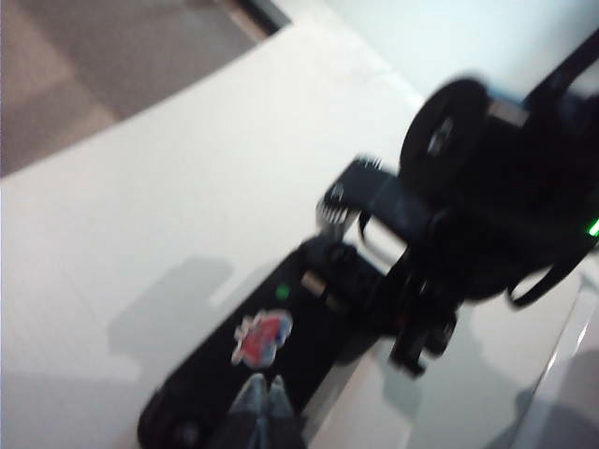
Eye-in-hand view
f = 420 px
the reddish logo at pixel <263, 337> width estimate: 36 millimetres
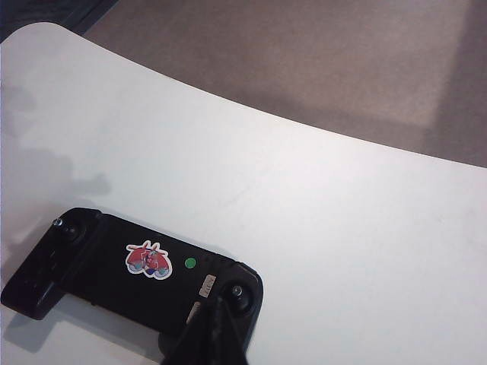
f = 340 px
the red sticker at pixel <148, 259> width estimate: 30 millimetres
